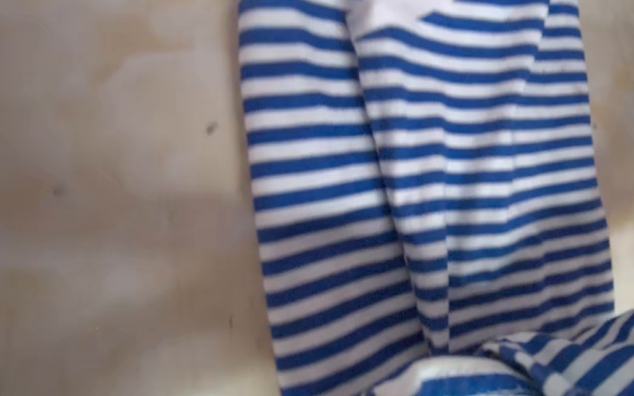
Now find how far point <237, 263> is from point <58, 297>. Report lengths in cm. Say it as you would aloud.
four centimetres
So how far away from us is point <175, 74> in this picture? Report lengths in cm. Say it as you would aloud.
thirteen centimetres
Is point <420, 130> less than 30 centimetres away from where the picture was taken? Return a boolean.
true
